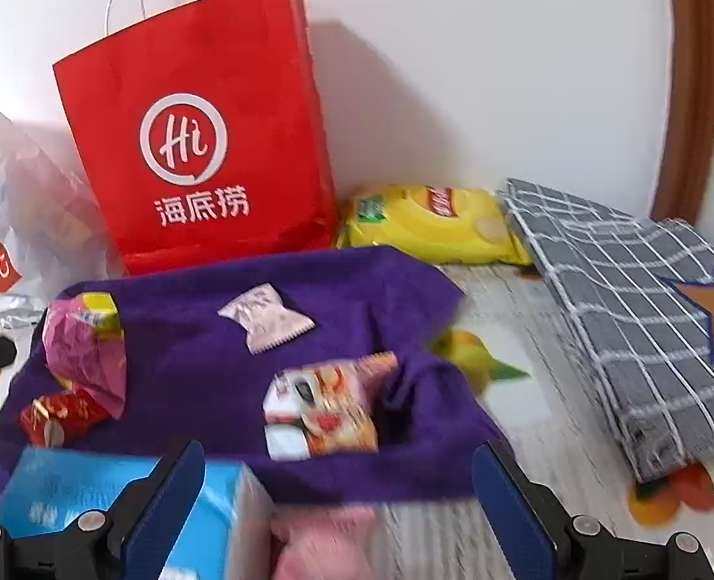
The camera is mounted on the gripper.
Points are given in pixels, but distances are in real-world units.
Between the spot at pixel x=320, y=310 and the spot at pixel x=300, y=30, the distance is 23.2 cm.
The real-world distance between the spot at pixel x=285, y=258 and the spot at pixel x=579, y=471 is approximately 28.0 cm.
From the lens, the spot at pixel x=579, y=471 is about 18.4 cm away.
The range offset of the spot at pixel x=285, y=258 beyond the spot at pixel x=300, y=30 is 8.1 cm.
The camera sees the spot at pixel x=352, y=564 at a depth of 13.5 cm.
